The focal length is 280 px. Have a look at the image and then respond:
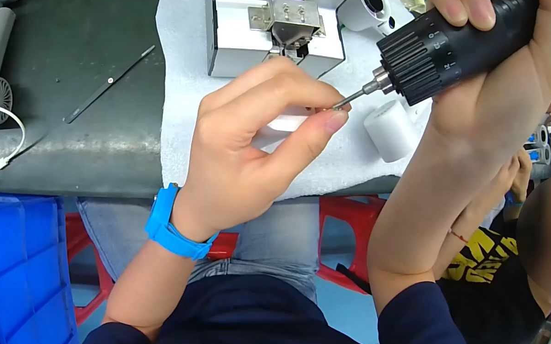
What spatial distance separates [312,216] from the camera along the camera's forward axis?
0.530 m

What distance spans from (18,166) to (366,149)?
1.401 ft

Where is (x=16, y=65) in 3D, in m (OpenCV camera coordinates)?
(-0.309, -0.138, 0.220)

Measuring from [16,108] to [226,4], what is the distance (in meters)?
0.272

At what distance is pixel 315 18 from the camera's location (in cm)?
22.2

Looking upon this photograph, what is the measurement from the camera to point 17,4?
8.25 inches

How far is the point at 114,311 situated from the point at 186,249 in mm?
155

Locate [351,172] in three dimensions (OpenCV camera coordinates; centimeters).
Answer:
(9.6, 0.0, 34.5)

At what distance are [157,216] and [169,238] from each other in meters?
0.018

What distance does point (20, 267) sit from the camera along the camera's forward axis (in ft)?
0.964

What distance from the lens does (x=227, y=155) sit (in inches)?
5.35

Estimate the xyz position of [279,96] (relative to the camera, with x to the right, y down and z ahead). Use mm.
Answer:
(3, -34, 125)

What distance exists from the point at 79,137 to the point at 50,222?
12.48 inches

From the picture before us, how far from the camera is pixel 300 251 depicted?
0.500 metres

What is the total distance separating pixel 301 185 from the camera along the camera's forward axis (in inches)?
12.66

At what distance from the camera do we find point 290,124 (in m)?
0.148

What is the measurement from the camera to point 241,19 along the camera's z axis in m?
0.225
